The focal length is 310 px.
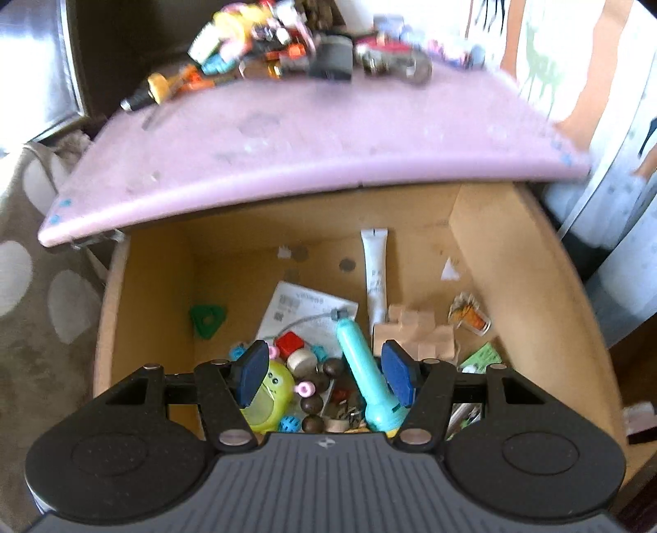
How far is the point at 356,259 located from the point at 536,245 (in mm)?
211

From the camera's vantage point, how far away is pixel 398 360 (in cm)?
11.4

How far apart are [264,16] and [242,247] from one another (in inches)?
10.89

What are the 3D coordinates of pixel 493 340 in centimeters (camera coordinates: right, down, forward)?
(18.9, 7.6, 30.5)

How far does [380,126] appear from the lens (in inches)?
7.86

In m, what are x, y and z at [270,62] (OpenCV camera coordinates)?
(-0.052, -0.200, 0.240)

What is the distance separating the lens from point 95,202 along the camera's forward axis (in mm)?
175

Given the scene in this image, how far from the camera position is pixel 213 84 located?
26.5cm

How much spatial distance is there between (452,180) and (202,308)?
299 mm

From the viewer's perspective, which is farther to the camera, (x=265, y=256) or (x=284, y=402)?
(x=265, y=256)

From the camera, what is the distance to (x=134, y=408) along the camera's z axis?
0.200 ft

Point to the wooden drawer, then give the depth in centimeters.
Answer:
[476, 230], 31.6 centimeters

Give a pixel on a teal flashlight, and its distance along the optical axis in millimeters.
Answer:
[364, 371], 246 millimeters

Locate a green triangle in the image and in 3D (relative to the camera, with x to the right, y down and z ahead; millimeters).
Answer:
(207,320), at (-137, 56, 339)

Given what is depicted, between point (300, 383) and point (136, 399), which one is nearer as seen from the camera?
point (136, 399)

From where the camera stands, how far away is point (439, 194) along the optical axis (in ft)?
1.105

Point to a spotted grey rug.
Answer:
(37, 295)

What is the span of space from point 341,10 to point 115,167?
1.430 ft

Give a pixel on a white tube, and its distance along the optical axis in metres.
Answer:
[376, 275], 0.341 metres

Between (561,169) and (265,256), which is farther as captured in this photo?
(265,256)

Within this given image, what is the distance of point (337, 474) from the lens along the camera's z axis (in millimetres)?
49

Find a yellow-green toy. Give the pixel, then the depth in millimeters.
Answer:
(271,396), 233 millimeters

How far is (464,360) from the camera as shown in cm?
30.0
